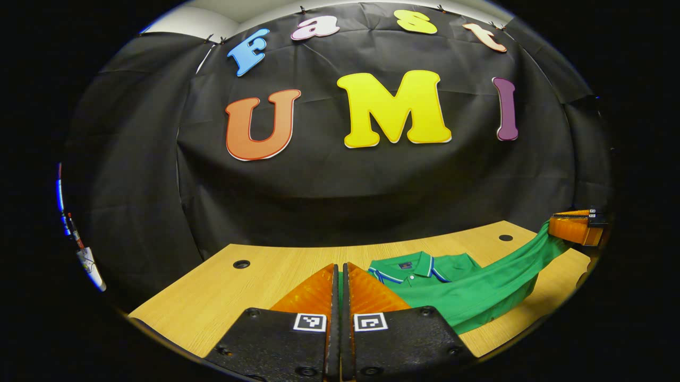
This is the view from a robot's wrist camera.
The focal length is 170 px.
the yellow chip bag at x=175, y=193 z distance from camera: not in the image
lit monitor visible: no
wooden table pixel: x=234, y=300
